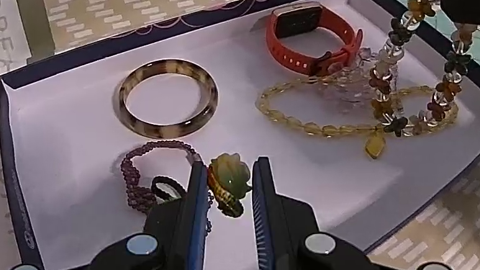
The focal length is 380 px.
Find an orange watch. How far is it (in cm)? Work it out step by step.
Location: (292, 20)
Opposite edges: (269, 19), (353, 61)
Size in pixels = √((353 − 269)² + (61 − 19)²) = 94 px
Physical size ≈ 6.8 cm
Depth = focal length × physical size ÷ size in pixels = 380 × 6.8 ÷ 94 = 27.5 cm
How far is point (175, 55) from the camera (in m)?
0.26
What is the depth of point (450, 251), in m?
0.17
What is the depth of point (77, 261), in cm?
16.0
